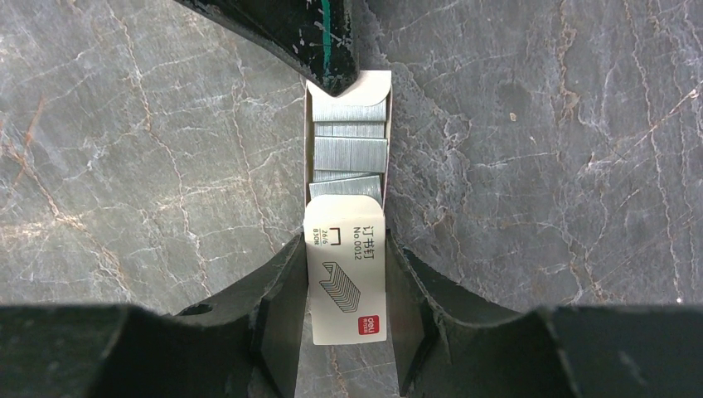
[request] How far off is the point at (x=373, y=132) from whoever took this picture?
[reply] 12.9 cm
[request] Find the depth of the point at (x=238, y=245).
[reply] 15.5 cm
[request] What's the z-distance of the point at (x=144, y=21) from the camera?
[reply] 13.3 cm
